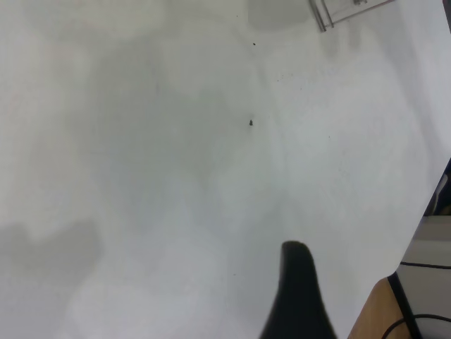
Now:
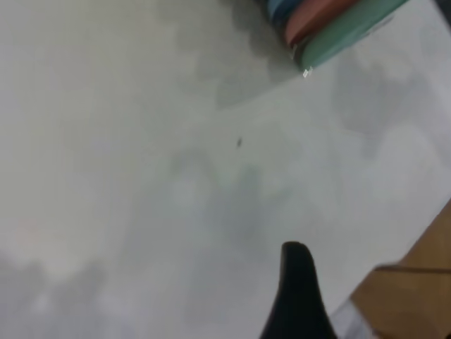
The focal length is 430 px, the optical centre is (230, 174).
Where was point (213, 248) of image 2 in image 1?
[217, 278]
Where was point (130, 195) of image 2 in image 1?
[101, 204]
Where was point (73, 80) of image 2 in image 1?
out of view
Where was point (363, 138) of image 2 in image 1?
[370, 117]
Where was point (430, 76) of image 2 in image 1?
[422, 47]
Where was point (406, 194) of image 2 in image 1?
[402, 187]
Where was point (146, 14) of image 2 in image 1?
out of view
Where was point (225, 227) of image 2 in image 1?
[233, 244]
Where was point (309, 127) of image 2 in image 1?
[322, 100]
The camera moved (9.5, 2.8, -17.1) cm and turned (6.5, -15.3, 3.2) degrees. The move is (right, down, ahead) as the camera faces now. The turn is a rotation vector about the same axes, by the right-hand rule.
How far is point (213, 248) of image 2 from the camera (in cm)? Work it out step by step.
Match in image 1: (217, 278)
Lens distortion: small
Without the rotation = (217, 278) rotated by (-6.5, 15.3, -3.2) degrees = (343, 333)
Parallax in x = 343 − 213 = 130 px
Pixels from centre = 343 − 230 = 113 px
Depth = (focal length × move right − pixels from centre × move ahead) / parallax = (430 × 9.5 − 113 × (-17.1)) / 130 = (4085 − (-1932.3)) / 130 = 6017.3 / 130 = 46.3 cm
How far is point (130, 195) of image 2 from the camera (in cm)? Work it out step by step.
Match in image 1: (101, 204)
Lens distortion: small
Without the rotation = (101, 204) rotated by (-6.5, 15.3, -3.2) degrees = (222, 255)
Parallax in x = 222 − 130 = 92 px
Pixels from centre = 222 − 230 = -8 px
Depth = (focal length × move right − pixels from centre × move ahead) / parallax = (430 × 9.5 − (-8) × (-17.1)) / 92 = (4085 − 136.8) / 92 = 3948.2 / 92 = 42.9 cm
